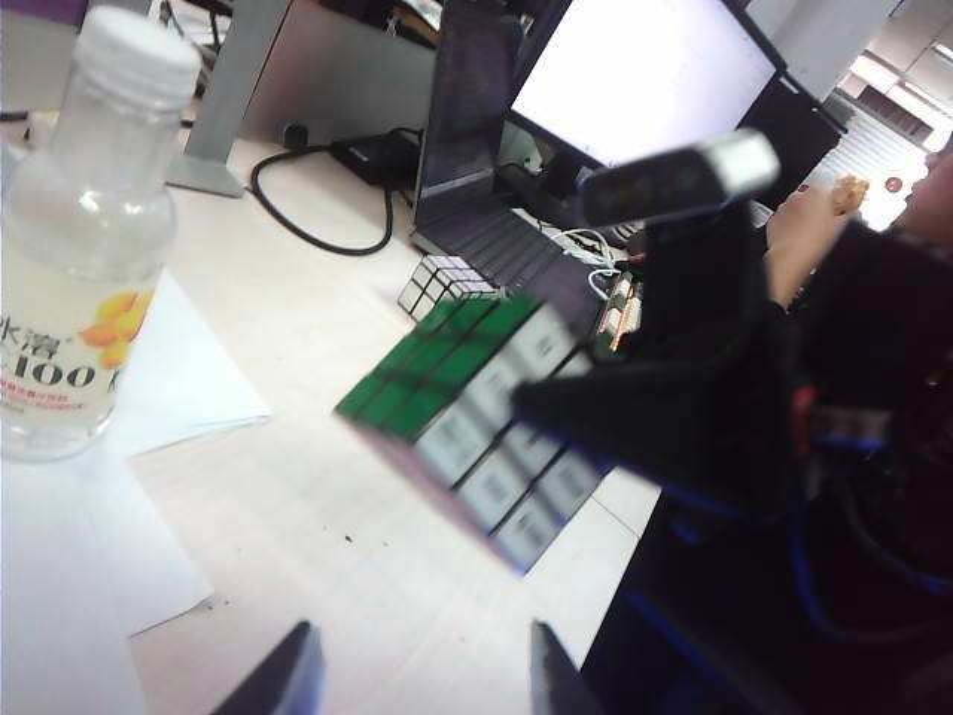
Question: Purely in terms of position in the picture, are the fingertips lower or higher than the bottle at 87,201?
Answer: lower

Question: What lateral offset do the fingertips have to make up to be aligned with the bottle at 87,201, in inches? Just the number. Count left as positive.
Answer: 5.8

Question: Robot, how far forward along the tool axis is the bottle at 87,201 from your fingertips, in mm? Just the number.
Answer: 190

